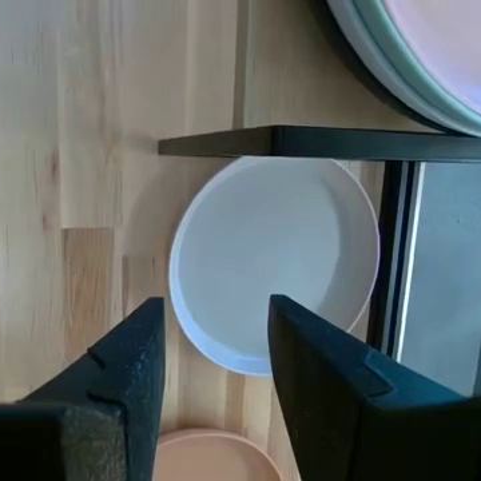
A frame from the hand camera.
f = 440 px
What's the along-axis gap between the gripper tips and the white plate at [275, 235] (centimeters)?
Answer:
24.6
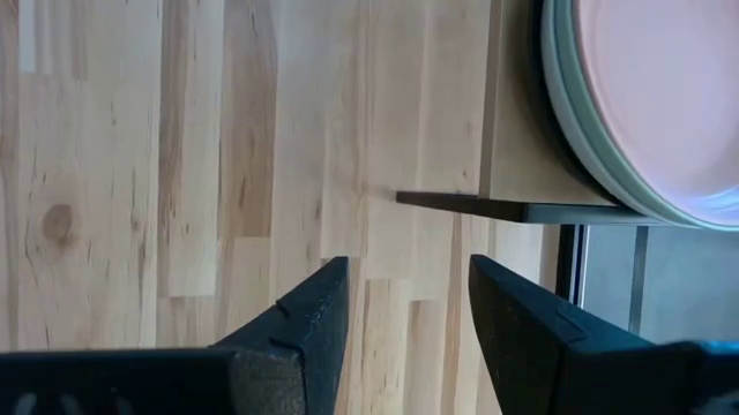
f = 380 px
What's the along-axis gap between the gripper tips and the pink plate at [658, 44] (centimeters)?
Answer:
13.2
